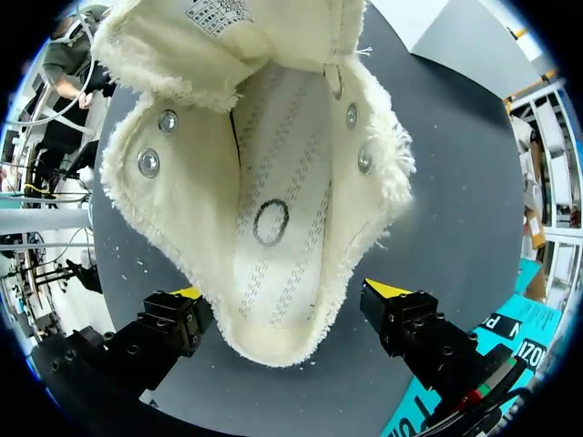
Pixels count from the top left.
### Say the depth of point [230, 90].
Roughly 7.0 centimetres from the viewpoint.

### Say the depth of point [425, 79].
Roughly 14.0 centimetres from the viewpoint.

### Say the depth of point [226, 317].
Roughly 9.9 centimetres from the viewpoint.

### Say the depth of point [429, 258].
Roughly 14.3 centimetres from the viewpoint.

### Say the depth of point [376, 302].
Roughly 8.4 centimetres from the viewpoint.

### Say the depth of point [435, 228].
Roughly 14.3 centimetres from the viewpoint.

